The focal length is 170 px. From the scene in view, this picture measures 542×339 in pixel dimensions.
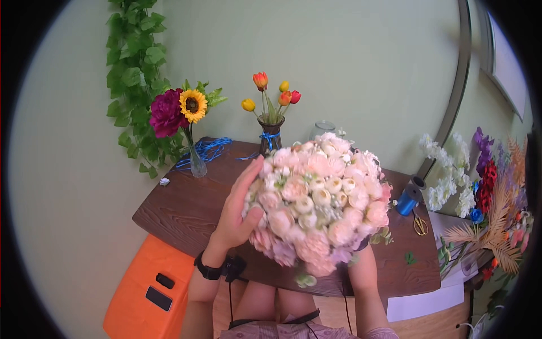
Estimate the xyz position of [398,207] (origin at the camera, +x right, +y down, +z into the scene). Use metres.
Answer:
(0.482, 0.139, 0.536)

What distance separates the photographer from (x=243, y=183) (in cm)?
25.0

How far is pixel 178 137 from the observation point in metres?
0.797

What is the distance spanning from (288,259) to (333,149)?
0.183 meters

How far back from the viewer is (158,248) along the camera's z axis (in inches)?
27.57

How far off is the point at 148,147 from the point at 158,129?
39.5cm

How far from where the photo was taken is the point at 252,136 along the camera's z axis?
897 mm

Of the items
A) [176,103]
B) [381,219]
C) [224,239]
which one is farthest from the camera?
[176,103]

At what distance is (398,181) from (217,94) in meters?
0.846

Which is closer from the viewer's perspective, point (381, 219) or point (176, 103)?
point (381, 219)

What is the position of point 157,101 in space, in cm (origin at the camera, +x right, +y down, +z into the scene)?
(-35.4, -21.2, 40.5)

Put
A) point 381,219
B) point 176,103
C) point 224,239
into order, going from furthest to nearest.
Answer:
point 176,103
point 224,239
point 381,219

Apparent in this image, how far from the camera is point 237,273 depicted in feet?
0.995

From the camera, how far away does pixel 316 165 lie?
23.3 centimetres

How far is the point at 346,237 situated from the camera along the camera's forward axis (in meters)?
0.200

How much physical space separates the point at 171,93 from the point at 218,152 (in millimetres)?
408

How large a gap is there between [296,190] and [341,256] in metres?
0.125

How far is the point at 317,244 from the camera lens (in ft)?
0.689

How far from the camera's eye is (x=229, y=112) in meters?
0.905

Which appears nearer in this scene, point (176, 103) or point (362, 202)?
point (362, 202)

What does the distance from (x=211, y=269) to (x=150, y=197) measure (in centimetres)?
49.9

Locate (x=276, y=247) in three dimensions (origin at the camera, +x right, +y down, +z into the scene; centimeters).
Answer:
(0.3, 11.2, 24.3)
